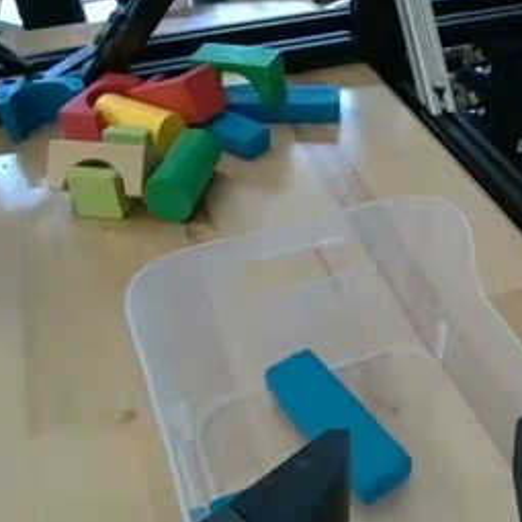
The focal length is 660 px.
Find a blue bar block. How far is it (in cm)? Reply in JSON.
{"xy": [310, 107], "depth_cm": 47.6}
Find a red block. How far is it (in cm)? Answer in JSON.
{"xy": [187, 95], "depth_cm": 44.0}
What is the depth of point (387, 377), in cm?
31.8
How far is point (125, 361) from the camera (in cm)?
32.6
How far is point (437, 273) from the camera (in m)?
0.369
